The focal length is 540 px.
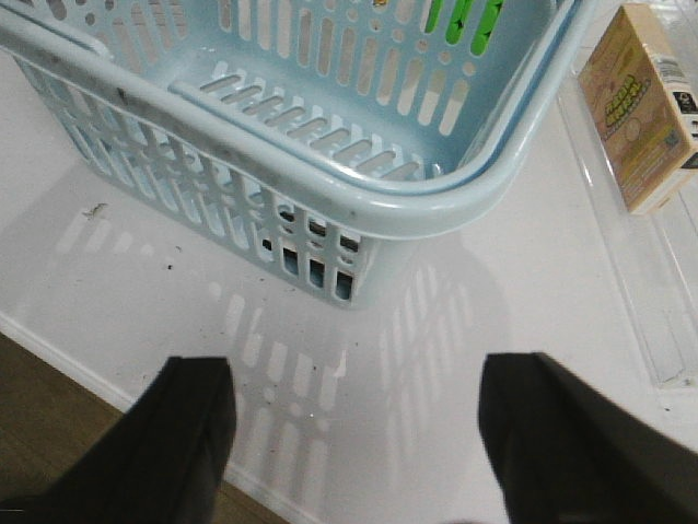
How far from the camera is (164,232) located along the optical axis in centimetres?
39.3

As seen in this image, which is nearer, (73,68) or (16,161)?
(73,68)

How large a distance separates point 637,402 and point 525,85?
0.808 ft

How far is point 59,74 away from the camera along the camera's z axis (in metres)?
0.23

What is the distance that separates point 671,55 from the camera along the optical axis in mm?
410

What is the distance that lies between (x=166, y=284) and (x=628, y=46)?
40.1 centimetres

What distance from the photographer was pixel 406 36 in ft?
1.25

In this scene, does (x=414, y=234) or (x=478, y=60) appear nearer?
(x=414, y=234)

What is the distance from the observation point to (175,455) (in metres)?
0.08

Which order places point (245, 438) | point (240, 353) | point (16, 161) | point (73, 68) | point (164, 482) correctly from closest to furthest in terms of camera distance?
point (164, 482), point (73, 68), point (245, 438), point (240, 353), point (16, 161)

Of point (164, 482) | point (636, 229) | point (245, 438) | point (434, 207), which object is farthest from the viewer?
point (636, 229)

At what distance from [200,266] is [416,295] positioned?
0.16 m

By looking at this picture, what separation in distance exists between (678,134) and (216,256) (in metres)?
0.34

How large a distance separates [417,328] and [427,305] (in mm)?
20

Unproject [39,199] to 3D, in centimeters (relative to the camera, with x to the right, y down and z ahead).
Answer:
(-22.6, -4.6, 39.5)

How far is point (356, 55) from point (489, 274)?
195 mm

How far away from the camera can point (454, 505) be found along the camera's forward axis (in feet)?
1.08

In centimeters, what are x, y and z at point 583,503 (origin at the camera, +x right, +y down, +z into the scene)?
(3.1, 3.2, 7.3)

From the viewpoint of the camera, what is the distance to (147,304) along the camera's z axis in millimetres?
367

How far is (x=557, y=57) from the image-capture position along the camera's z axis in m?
0.25

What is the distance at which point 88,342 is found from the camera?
0.35 m

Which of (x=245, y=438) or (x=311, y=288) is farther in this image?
(x=311, y=288)

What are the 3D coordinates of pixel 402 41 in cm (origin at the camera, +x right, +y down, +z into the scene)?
(3.8, -15.9, 38.6)
